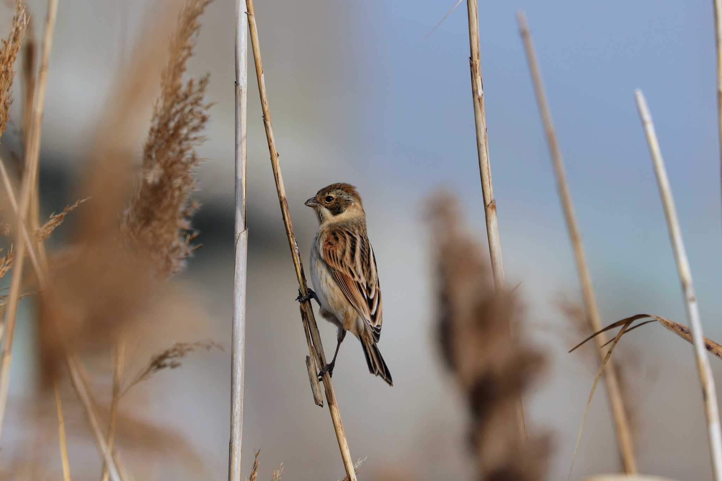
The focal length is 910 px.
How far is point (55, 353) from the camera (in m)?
0.499
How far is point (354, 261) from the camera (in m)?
0.724
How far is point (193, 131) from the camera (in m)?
0.525
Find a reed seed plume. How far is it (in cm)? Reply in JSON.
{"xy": [171, 359], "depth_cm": 55.6}
